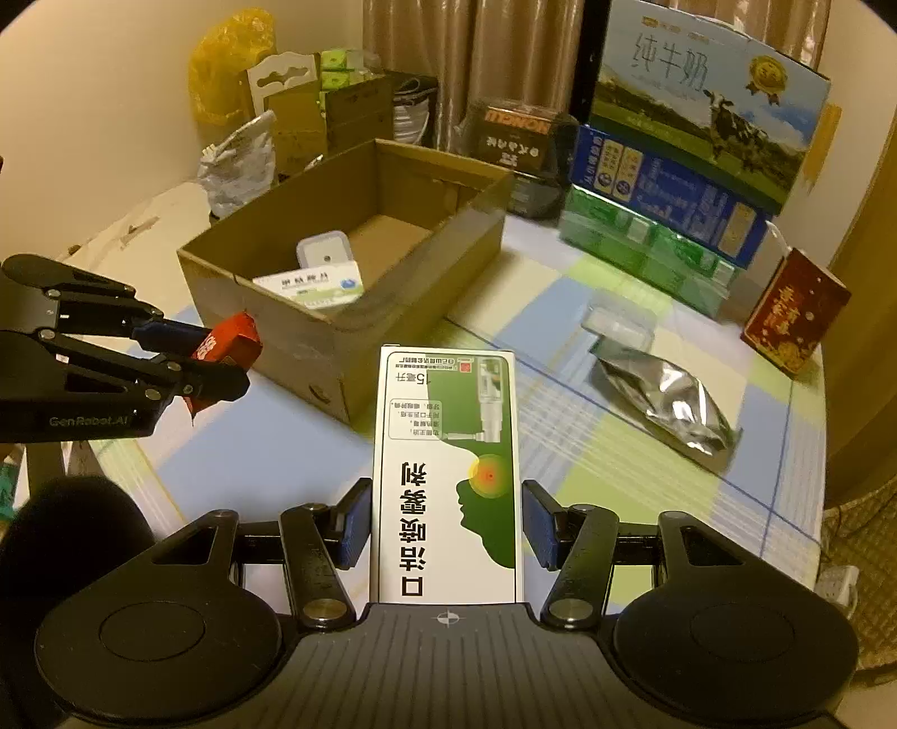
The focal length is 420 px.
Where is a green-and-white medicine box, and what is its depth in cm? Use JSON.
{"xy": [446, 471], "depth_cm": 14.1}
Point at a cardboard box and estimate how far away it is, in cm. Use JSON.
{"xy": [393, 331], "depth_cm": 36.9}
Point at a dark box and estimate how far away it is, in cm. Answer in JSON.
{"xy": [513, 146], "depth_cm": 53.5}
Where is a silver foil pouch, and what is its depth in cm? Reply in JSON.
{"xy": [667, 404], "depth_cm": 37.4}
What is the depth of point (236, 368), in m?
0.191
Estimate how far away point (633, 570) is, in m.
0.286
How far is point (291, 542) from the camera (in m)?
0.077
